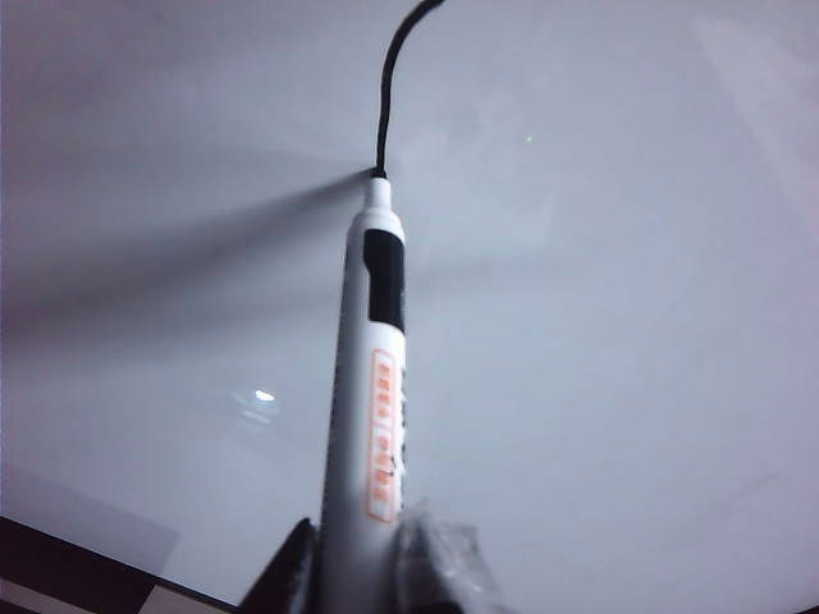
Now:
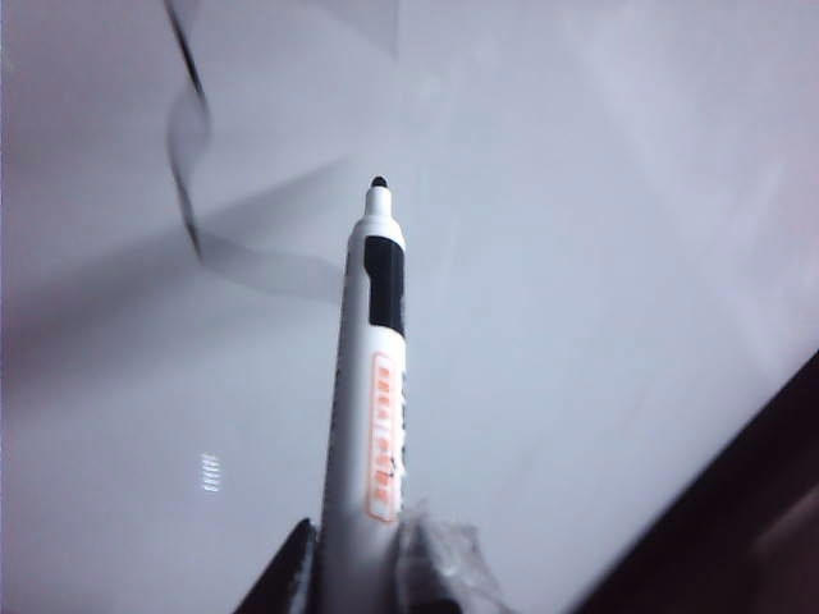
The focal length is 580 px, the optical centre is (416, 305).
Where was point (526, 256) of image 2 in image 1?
out of view
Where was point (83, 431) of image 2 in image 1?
[177, 396]
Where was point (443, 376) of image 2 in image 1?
[656, 392]
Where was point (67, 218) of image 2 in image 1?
[205, 133]
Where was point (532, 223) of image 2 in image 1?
out of view
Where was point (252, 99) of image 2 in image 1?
out of view
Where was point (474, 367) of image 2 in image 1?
[705, 386]
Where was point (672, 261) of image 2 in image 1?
out of view
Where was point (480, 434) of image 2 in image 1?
[677, 465]
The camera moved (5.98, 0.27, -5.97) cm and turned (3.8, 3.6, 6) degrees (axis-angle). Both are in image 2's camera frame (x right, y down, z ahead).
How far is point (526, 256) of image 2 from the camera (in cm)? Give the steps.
Match in image 1: out of view, so can't triangulate
Estimated depth ≈ 21.4 cm
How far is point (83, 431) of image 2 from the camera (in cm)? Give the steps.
Match in image 1: (177, 396)
Lens distortion: small
Corrected for the turn = (177, 396) rotated by (-3.8, -3.6, -6) degrees = (143, 467)
Parallax in x = 143 − 83 = 60 px
Pixels from centre = 143 − 416 = -273 px
Depth = (focal length × move right − pixels from centre × move ahead) ÷ parallax = (580 × 5.98 − (-273) × (-5.97)) ÷ 60 = (3468.4 − 1629.81) ÷ 60 = 1838.59 ÷ 60 = 30.6 cm
